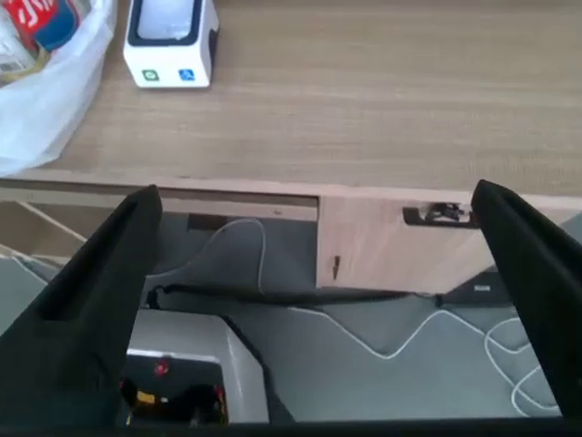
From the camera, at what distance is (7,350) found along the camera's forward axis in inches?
2.71

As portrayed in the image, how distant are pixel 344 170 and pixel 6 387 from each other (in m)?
0.410

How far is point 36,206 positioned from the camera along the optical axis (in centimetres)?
70.1

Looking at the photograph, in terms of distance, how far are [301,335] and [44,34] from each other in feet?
2.921

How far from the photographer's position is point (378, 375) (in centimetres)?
105.6

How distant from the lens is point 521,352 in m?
1.078

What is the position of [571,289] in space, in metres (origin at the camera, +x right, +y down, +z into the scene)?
(0.058, 0.015, 0.082)

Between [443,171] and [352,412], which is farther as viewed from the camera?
[352,412]

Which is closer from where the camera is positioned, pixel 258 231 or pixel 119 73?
pixel 119 73

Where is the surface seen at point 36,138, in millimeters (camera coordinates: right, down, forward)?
(-291, -91, 445)

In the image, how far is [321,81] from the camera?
488mm

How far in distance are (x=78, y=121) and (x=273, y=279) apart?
71.1 cm

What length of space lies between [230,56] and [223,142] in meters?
0.126

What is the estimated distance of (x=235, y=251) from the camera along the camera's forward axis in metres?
1.115

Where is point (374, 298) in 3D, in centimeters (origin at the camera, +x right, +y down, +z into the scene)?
(23.5, 22.6, 113.0)

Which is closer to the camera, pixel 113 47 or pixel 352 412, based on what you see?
pixel 113 47

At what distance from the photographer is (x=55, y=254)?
3.500 ft

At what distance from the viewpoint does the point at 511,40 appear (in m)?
0.508

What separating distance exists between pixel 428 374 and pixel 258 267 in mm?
536

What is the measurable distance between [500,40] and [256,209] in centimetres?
38.4

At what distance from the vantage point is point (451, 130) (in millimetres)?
466
